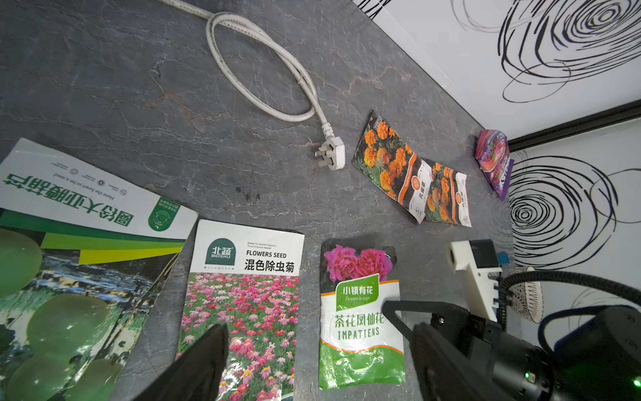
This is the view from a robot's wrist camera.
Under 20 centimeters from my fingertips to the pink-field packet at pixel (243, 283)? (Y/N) Y
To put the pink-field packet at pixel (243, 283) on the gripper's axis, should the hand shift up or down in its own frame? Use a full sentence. For pointing at the pink-field packet at pixel (243, 283), the required vertical shift in the gripper's own frame is down.
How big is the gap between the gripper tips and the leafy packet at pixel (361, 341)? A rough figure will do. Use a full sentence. The leafy packet at pixel (361, 341) is located 20 centimeters from the end effector's fingertips.
